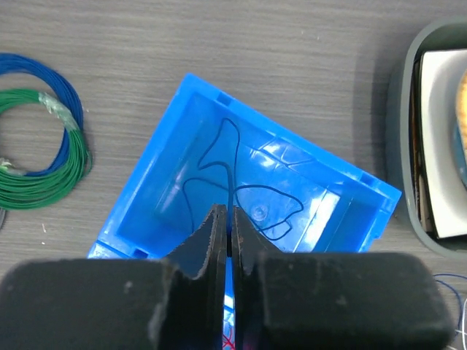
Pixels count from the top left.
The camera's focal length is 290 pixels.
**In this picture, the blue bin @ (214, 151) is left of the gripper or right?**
left

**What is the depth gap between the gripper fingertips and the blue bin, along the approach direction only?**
15.4 centimetres

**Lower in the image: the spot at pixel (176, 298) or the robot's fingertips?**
the spot at pixel (176, 298)

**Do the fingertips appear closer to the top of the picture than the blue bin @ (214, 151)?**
no

